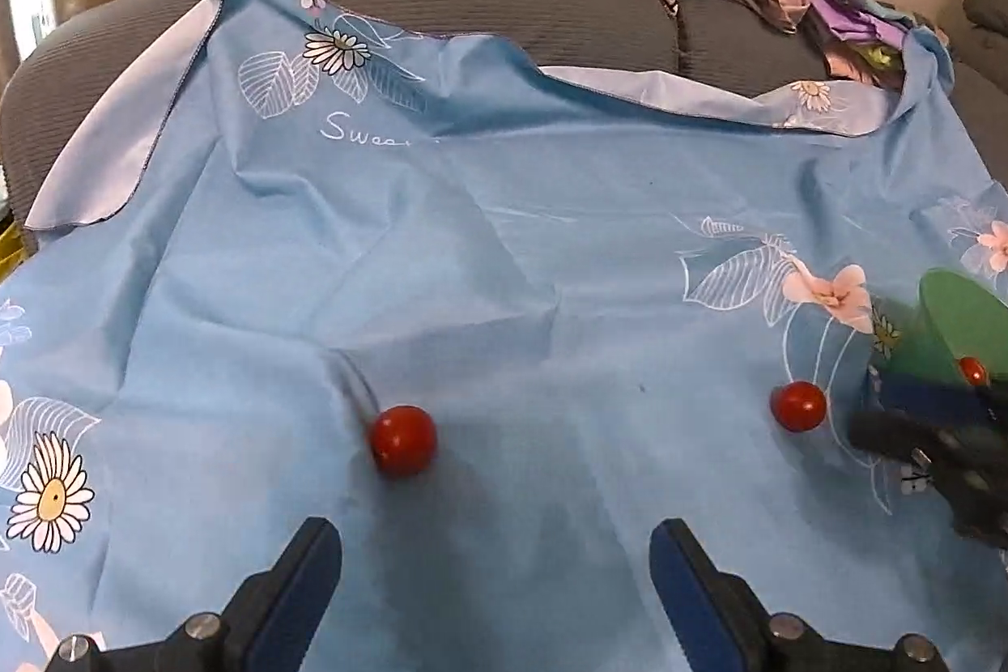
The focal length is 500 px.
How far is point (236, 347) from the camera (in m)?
0.20
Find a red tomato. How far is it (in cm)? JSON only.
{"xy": [403, 435], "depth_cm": 19.2}
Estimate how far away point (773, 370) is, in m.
0.26
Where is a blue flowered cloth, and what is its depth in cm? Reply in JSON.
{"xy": [354, 216], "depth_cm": 29.3}
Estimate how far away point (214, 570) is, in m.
0.16
